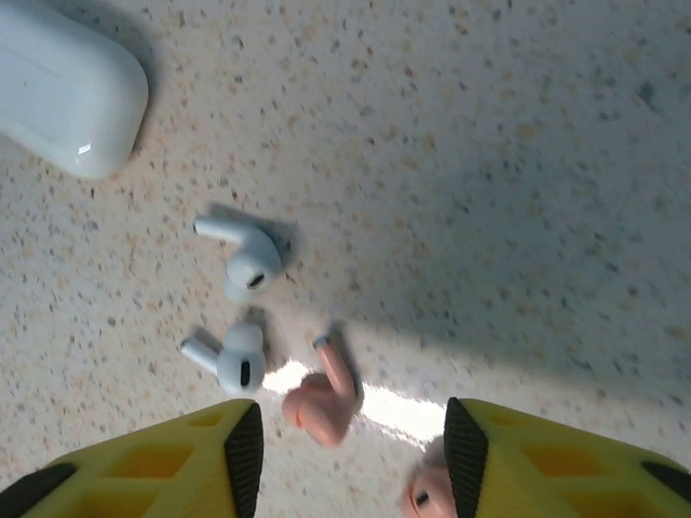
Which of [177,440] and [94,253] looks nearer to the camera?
[177,440]

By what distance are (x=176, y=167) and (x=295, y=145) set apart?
44 mm

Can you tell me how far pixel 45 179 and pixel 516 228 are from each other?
16.7cm

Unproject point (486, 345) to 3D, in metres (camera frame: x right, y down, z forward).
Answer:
(0.039, 0.023, 0.117)

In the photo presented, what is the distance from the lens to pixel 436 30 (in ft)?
0.358

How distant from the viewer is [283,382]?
0.139m

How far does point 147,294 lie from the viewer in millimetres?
151

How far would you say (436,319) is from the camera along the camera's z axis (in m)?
0.120

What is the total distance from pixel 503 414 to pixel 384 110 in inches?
3.23

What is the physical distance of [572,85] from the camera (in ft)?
0.334

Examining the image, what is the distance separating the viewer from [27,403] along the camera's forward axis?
0.591 ft

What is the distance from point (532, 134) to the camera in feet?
0.348

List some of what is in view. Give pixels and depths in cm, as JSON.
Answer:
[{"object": "closed white case", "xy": [64, 97], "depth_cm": 12.4}]

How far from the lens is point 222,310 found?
0.142m

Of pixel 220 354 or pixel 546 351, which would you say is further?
pixel 220 354

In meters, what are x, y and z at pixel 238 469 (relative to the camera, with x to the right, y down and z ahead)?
(-0.020, 0.037, 0.075)

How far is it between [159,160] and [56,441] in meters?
0.131

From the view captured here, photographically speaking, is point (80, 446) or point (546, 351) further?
point (80, 446)
